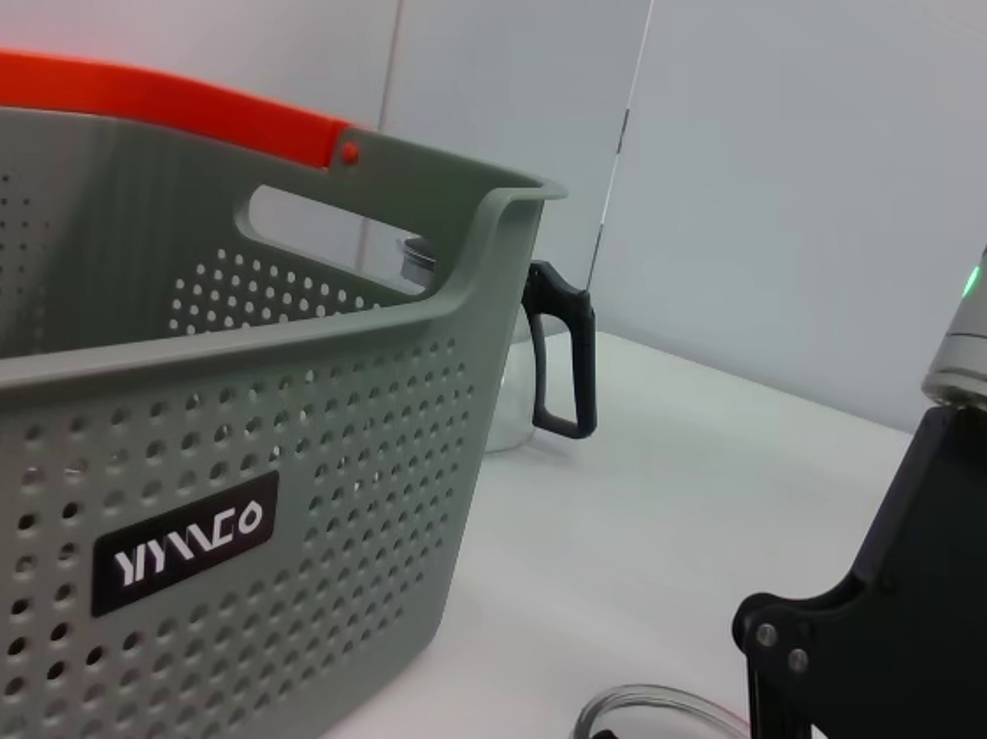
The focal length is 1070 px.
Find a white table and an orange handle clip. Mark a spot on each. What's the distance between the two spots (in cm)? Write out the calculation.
White table: pixel (698, 509), depth: about 64.6 cm
Orange handle clip: pixel (171, 92), depth: about 50.4 cm
Difference in the image plane: about 34.6 cm
Depth difference = 64.6 - 50.4 = 14.2 cm
Distance = sqrt(difference in the image plane^2 + depth difference^2) = sqrt(34.6^2 + 14.2^2) = 37.4 cm
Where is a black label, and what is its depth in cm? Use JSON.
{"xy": [188, 550], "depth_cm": 27.3}
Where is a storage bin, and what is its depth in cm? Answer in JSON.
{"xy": [259, 476], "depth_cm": 28.8}
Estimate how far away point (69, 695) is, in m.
0.255
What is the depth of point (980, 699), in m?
0.281
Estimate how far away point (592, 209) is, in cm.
100.2
